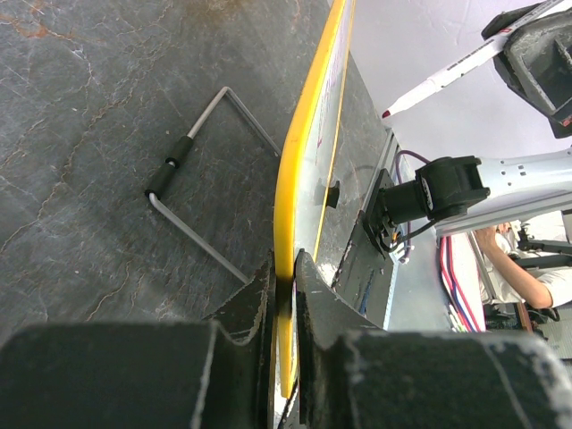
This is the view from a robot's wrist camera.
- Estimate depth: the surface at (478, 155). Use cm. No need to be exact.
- Depth: 78 centimeters.
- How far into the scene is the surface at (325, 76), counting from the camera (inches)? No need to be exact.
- Roughly 5 inches.
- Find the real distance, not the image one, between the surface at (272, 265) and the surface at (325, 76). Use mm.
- Roughly 73 millimeters in a straight line.
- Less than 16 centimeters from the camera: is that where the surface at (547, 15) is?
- No.
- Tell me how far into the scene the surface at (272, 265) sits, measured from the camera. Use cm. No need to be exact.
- Around 12 centimeters.
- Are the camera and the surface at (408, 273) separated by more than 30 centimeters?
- Yes.
